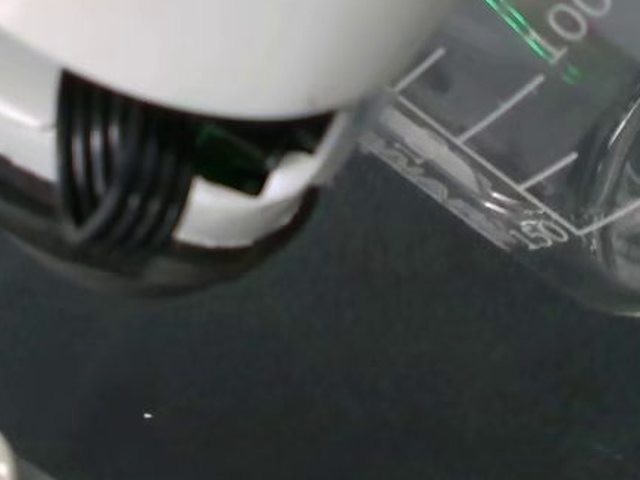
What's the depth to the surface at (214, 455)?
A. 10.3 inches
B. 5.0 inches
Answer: A
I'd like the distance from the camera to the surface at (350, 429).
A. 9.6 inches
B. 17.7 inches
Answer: A
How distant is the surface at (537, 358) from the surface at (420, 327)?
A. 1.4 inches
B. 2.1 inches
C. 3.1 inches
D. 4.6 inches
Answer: A
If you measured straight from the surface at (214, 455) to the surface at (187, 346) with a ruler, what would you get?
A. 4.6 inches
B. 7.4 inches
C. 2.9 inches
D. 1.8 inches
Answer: D
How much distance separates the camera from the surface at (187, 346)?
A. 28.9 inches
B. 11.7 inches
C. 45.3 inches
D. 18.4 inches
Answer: B
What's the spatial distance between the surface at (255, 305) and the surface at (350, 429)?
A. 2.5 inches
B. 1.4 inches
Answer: A
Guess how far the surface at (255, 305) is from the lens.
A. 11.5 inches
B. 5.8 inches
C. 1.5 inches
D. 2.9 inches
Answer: A
